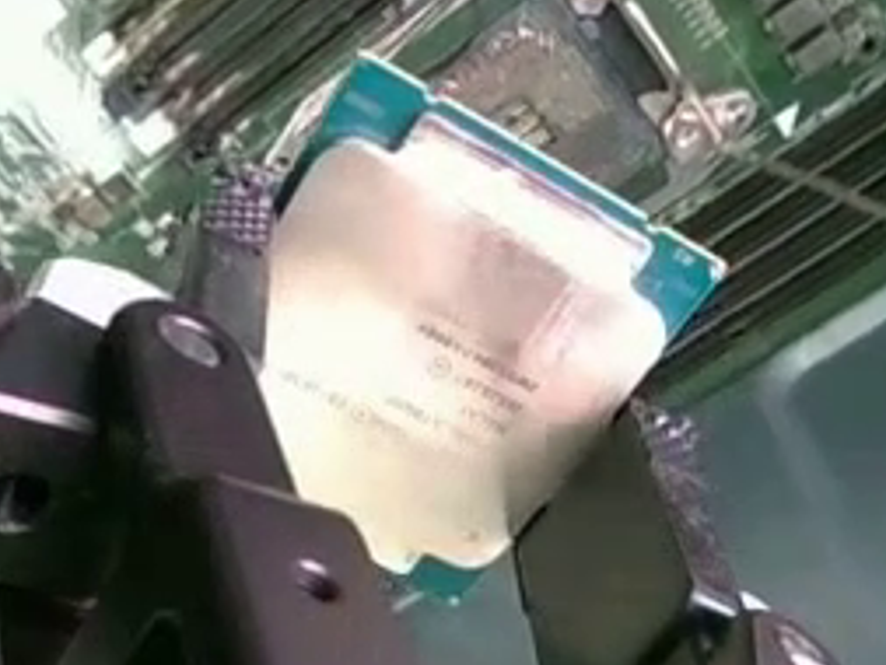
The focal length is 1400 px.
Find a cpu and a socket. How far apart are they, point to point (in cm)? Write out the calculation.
Cpu: at (464, 358), depth ≈ 14.5 cm
Socket: at (586, 75), depth ≈ 32.4 cm
Gap across the image ≈ 9.4 cm
Depth gap = 32.4 - 14.5 = 17.9 cm
Straight-line distance = sqrt(gap across the image^2 + depth gap^2) = sqrt(9.4^2 + 17.9^2) = 20.2 cm
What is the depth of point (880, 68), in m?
0.324
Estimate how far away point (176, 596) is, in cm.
8.8
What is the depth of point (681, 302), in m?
0.149
